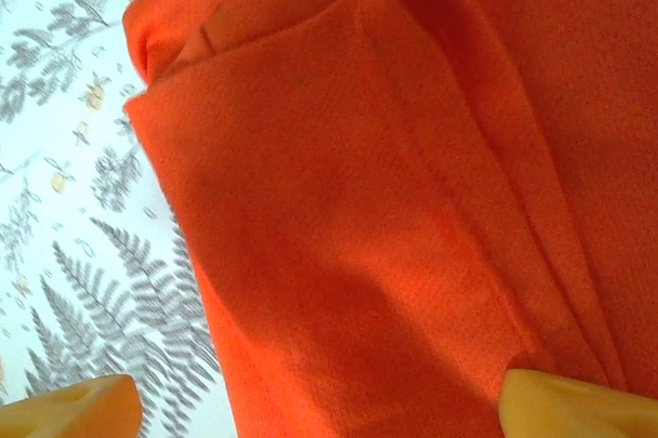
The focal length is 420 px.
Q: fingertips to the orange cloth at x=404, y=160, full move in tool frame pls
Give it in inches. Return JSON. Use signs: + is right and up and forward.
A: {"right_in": 0.8, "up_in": 1.8, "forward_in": 1.0}
